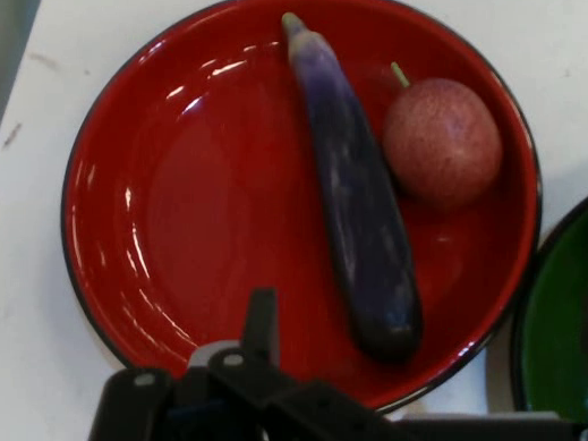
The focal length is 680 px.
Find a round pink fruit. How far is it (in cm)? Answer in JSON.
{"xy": [441, 141], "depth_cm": 32.3}
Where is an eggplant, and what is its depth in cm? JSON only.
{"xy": [356, 209], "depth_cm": 33.4}
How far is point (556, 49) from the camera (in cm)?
40.5
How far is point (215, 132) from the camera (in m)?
0.399
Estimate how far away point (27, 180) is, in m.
0.404
